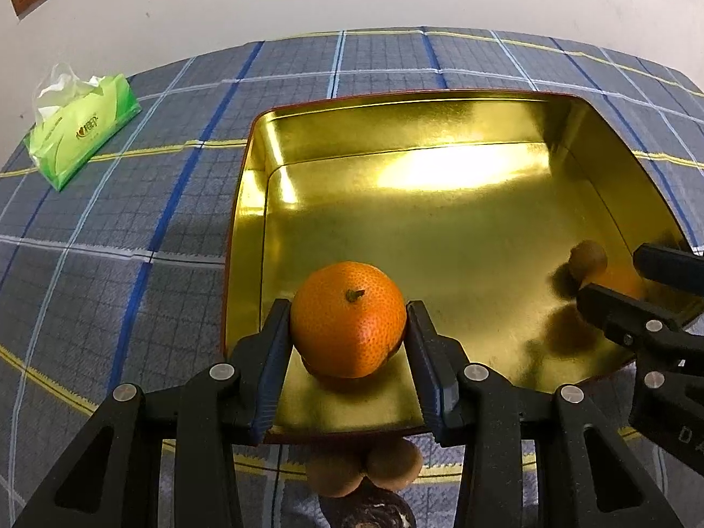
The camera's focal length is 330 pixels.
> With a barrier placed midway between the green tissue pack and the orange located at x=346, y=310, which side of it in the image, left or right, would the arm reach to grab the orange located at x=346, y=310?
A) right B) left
A
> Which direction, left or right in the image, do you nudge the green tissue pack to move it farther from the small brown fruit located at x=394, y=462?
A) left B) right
A
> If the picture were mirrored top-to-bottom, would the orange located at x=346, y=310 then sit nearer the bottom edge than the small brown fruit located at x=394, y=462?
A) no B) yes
B
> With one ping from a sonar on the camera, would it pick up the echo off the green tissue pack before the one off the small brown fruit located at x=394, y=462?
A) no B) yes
A
